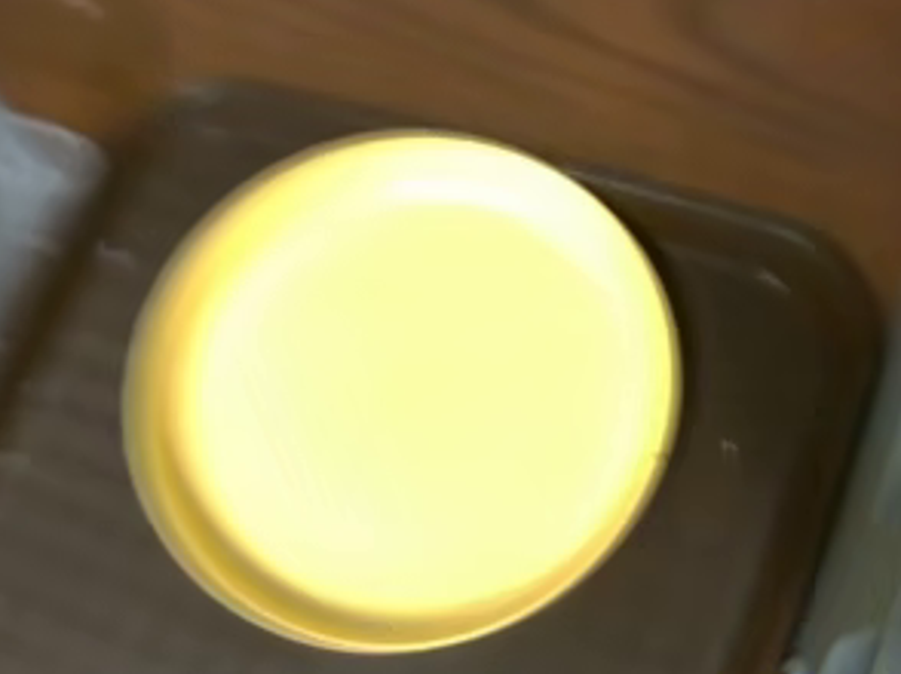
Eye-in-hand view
The yellow plate at (406, 384): how wide in mm? Leave out the unit. 188
What's the depth to the yellow plate at (406, 384) in mm? Leave out the unit. 355
